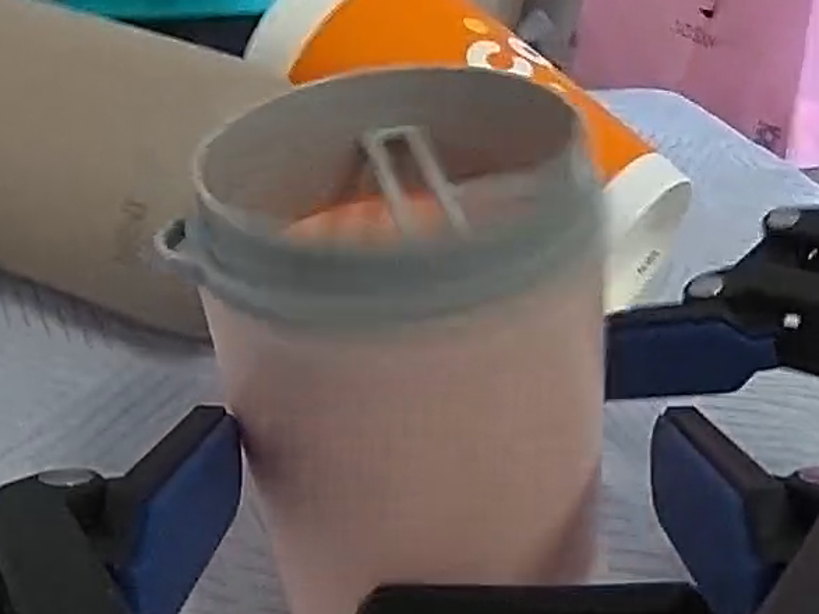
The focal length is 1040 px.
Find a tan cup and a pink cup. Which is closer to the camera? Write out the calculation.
Tan cup: at (48, 131), depth ≈ 24.3 cm
Pink cup: at (389, 244), depth ≈ 13.1 cm
Depths: 13.1 < 24.3
Answer: pink cup
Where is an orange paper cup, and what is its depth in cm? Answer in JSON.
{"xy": [366, 4], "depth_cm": 32.7}
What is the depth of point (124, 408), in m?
0.249
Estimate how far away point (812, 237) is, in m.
0.200
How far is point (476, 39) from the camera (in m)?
0.322
